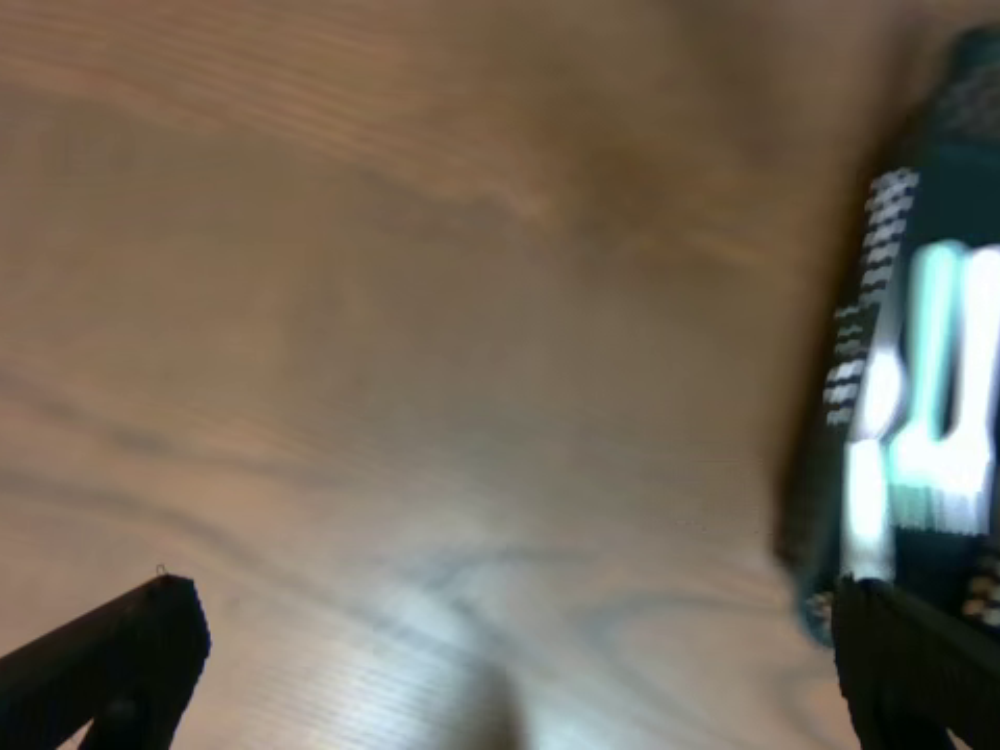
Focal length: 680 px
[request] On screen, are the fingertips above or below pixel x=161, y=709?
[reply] above
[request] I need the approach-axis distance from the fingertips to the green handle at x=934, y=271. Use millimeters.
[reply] 296mm
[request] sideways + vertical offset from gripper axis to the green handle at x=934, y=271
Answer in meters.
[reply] right: 0.239m / down: 0.042m
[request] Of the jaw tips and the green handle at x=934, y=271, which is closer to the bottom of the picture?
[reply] the jaw tips
